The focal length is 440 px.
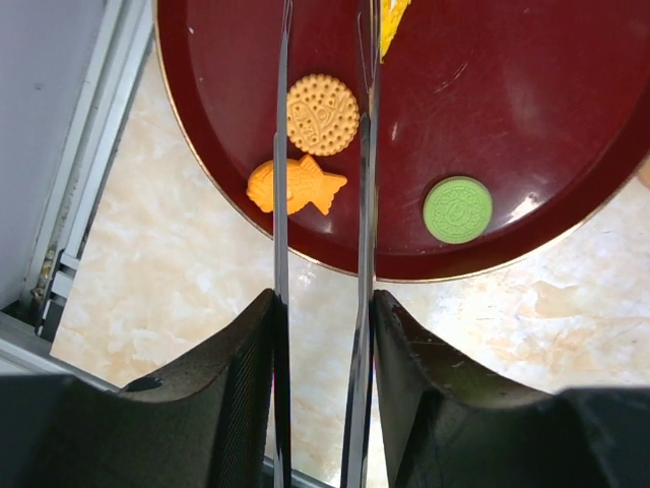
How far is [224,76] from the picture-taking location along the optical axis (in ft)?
0.911

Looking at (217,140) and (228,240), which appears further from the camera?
(228,240)

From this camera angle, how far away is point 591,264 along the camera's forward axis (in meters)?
0.303

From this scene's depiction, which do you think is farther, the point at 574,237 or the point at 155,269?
the point at 155,269

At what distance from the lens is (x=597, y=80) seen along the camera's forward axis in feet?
0.853

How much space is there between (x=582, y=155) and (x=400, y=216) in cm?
11.9

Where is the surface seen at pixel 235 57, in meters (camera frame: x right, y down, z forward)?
(-0.056, -0.117, 0.274)

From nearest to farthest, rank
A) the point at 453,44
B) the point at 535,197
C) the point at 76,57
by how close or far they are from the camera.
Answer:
the point at 453,44
the point at 535,197
the point at 76,57

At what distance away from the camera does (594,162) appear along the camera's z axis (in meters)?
0.274

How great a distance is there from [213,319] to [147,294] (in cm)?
5.5

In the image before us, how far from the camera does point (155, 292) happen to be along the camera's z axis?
1.109 ft

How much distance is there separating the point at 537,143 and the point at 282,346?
222 mm

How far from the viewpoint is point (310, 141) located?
0.904 feet

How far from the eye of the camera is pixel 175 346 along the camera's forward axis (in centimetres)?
35.3

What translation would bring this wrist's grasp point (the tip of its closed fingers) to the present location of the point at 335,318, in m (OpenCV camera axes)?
(0.008, 0.037, 0.184)

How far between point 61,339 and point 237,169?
0.215 meters

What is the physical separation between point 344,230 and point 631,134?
7.25 inches

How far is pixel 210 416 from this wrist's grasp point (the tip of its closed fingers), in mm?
91

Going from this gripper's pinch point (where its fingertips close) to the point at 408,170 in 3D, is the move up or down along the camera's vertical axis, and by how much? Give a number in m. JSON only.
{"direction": "up", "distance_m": 0.067}

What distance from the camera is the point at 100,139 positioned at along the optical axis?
0.321 meters

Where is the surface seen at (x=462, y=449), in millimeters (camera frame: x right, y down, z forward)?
(17, 26, 55)

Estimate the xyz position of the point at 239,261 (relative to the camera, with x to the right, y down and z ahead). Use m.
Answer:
(-0.063, 0.013, 0.324)

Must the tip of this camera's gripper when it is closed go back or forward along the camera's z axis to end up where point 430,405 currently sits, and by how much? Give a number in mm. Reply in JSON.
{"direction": "back", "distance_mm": 80}

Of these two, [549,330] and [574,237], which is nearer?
[574,237]

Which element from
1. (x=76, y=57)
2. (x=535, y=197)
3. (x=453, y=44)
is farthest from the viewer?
(x=76, y=57)

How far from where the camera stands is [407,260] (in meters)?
0.300

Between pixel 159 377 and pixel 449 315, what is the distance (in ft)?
0.910
